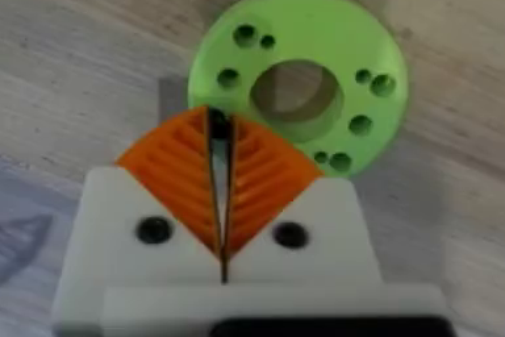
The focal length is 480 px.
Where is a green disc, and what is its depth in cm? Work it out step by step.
Pixel: (295, 24)
Opposite edges: (214, 24), (401, 118)
Span in pixels = sqrt((401 - 214)**2 + (118 - 24)**2) = 209 px
Real span ~ 8.5 cm
Depth = focal length * real span / span in pixels = 480 * 8.5 / 209 = 19.5 cm
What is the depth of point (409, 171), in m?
0.23
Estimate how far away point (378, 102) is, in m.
0.19
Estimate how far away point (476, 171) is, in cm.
22.6
